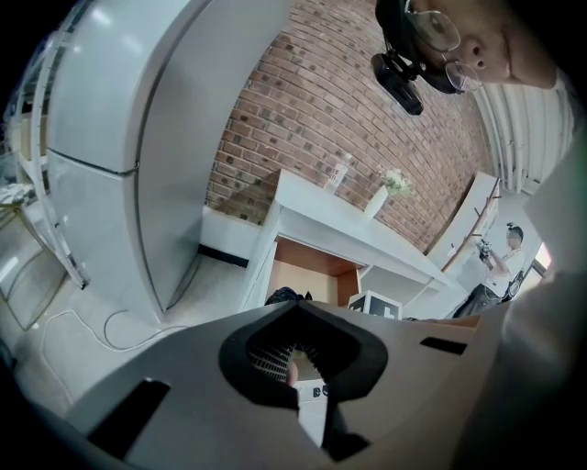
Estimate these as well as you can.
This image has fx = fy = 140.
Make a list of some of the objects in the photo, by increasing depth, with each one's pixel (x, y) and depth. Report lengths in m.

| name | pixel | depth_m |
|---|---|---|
| white cabinet | [309, 228] | 0.292 |
| white flower bouquet | [394, 182] | 0.624 |
| white vase | [378, 200] | 0.704 |

